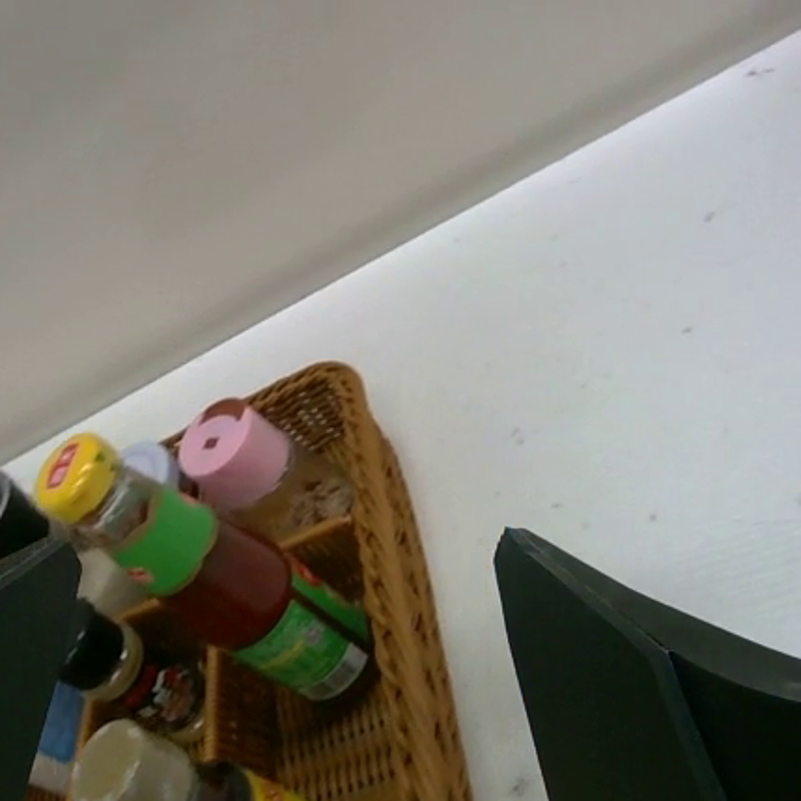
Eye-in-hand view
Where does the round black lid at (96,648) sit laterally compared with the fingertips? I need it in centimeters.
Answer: Taken left-right from the claw, the round black lid at (96,648) is located 9.5 cm left.
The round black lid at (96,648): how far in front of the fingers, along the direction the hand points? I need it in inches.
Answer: The forward distance from the fingertips along the gripper's axis to the round black lid at (96,648) is 2.8 in.
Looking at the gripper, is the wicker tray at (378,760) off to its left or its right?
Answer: To line up with the wicker tray at (378,760), the gripper must shift right.
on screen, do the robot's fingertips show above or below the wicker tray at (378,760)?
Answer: In the photo, the robot's fingertips are above the wicker tray at (378,760).
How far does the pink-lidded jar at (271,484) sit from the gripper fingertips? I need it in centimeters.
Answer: Distance from the claw tips to the pink-lidded jar at (271,484) is estimated at 22.0 cm.
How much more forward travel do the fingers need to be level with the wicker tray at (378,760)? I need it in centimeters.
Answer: The forward offset of the wicker tray at (378,760) from the gripper's fingertips along the gripper's axis is 2.7 cm.
